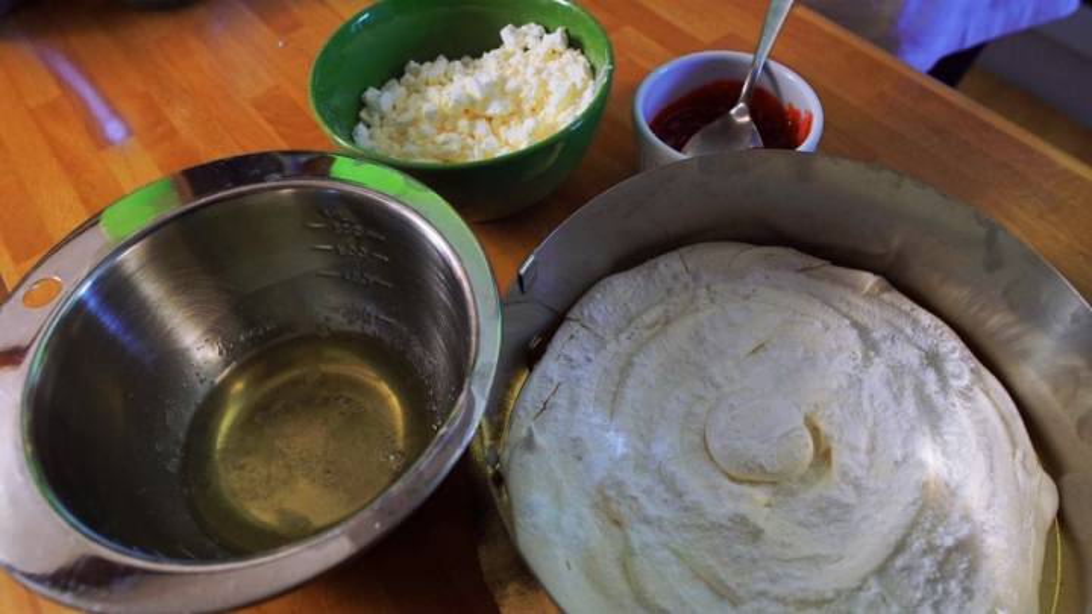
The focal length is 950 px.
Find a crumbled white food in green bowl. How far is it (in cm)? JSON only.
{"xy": [478, 99], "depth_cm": 44.5}
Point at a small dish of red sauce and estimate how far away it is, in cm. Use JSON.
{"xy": [719, 103], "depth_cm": 46.1}
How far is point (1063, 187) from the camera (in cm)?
44.9
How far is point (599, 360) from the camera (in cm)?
39.7
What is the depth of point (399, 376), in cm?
42.0
